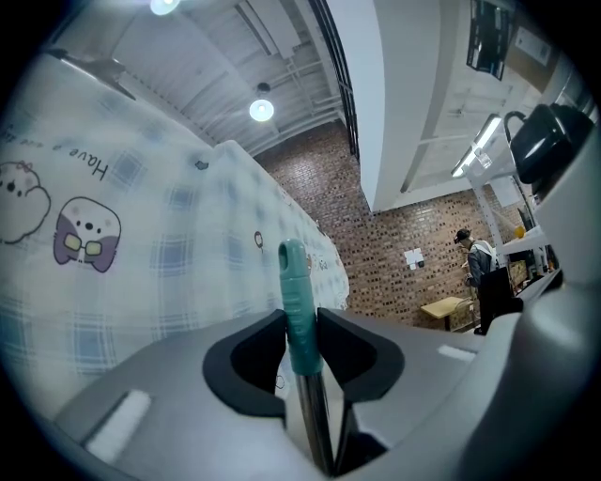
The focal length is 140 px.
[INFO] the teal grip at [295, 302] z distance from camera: 0.1 m
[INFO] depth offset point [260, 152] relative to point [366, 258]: 1.2 m
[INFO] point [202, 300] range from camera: 0.1 m
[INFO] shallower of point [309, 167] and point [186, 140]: point [186, 140]
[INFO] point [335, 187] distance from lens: 2.5 m
